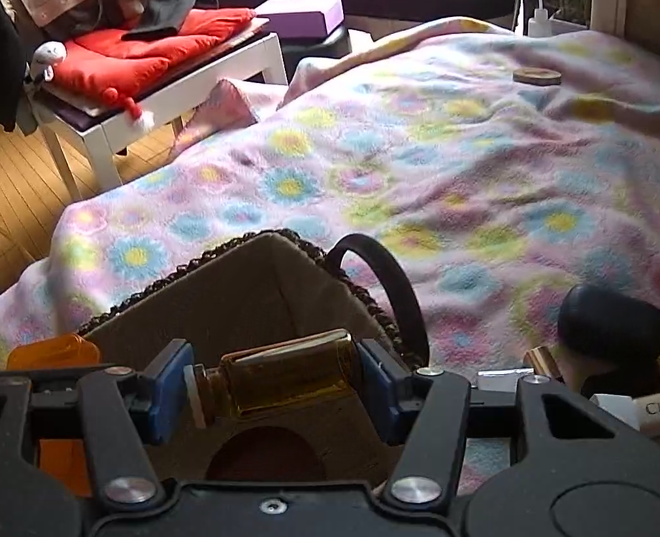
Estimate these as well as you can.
what is distance of point x=484, y=333 to the camera Roughly 35.4cm from the viewpoint.
Looking at this photo, is point x=561, y=362 or point x=323, y=140 farther from where the picture was taken? Looks like point x=323, y=140.
Say the depth of point x=291, y=244. Estimated at 29.4cm.
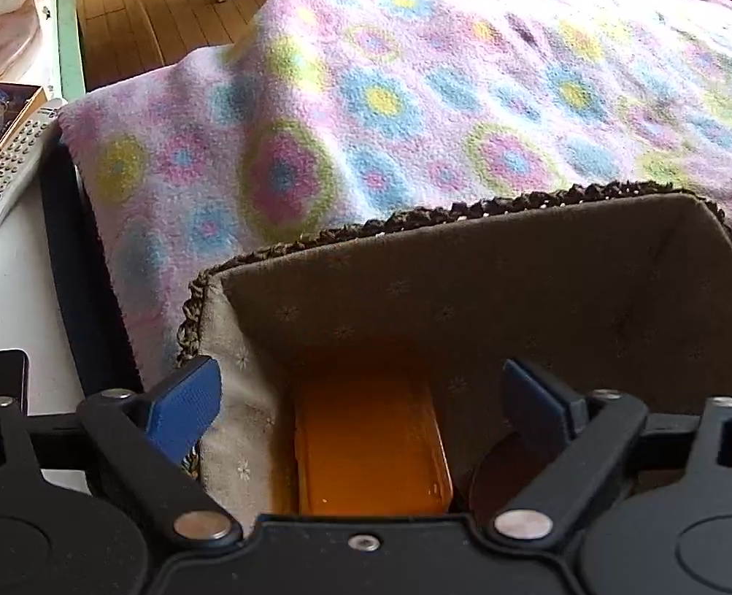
what is distance of point x=432, y=355 to the camera Roughly 26.2cm from the viewpoint.
Looking at this photo, is point x=699, y=39 or point x=379, y=211 farther from where the picture was taken? Looks like point x=699, y=39.
Say the depth of point x=156, y=77. Estimated at 40.0cm.
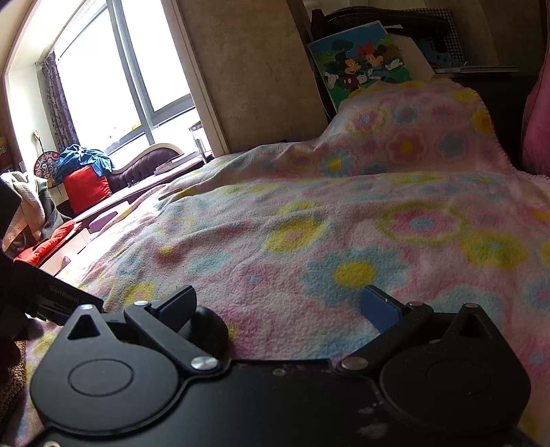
what is distance of point x=211, y=343 to the camera Roughly 12.3cm from the viewpoint.
Looking at this photo, is point x=451, y=329 or point x=463, y=145 farther from where the picture was taken? Looks like point x=463, y=145.
Say the depth of point x=323, y=81. Estimated at 64.6cm.
